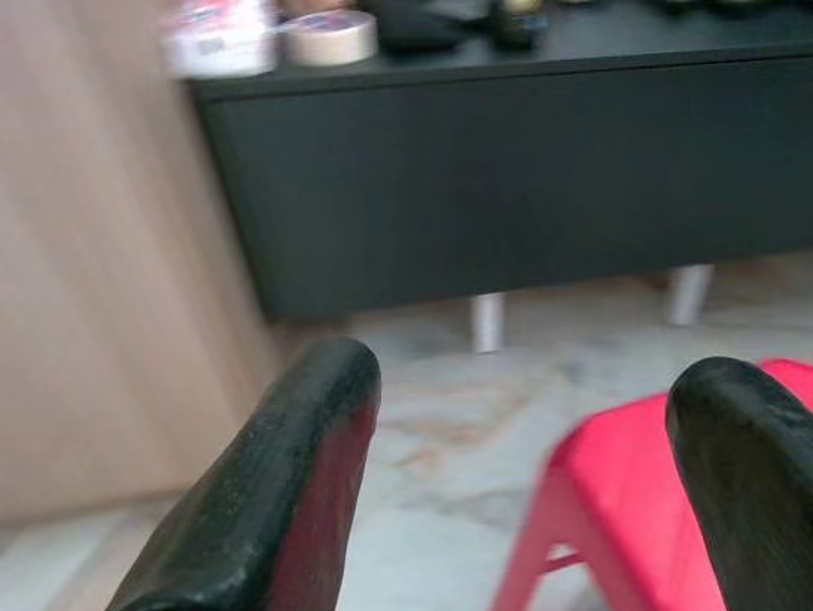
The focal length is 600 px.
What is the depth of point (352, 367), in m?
0.09
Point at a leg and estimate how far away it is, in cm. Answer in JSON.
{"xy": [690, 279], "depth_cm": 113.1}
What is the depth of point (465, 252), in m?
0.89
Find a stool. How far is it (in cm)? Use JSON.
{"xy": [611, 499], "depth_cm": 41.5}
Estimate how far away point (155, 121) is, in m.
0.57
